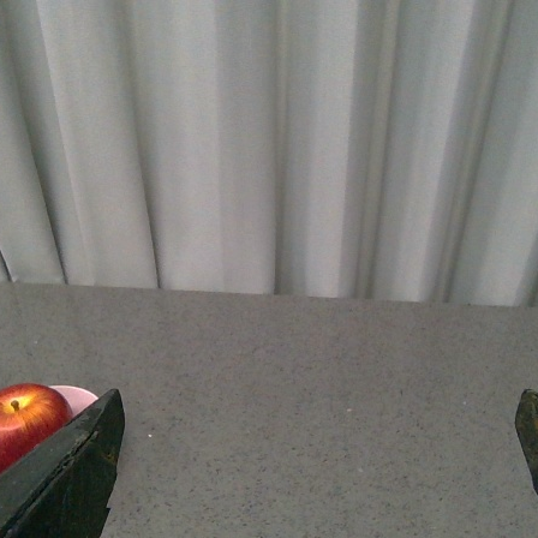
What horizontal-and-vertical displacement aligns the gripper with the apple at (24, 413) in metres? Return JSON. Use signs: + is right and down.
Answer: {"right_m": -0.210, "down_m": 0.208}
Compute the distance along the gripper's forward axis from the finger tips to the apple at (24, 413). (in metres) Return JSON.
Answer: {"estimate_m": 0.209}
